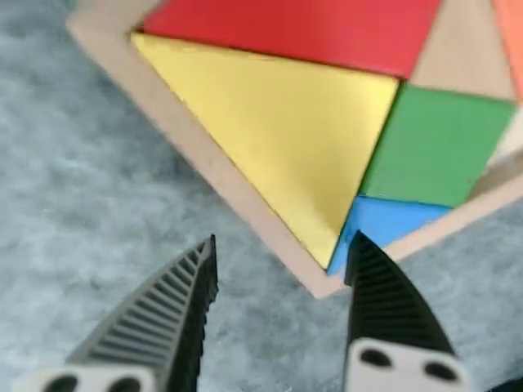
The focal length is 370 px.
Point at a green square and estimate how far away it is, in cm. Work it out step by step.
Location: (440, 135)
Edge pixels: (416, 200), (459, 94)
Span in the image = sqrt((459 - 416)**2 + (200 - 94)**2) = 114 px
True span ~ 3.5 cm
Distance from the camera = focal length * true span / span in the image = 370 * 3.5 / 114 = 11.4 cm
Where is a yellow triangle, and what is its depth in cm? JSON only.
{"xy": [297, 124], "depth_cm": 10.5}
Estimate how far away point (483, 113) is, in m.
0.105
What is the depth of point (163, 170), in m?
0.118
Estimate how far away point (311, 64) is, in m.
0.096
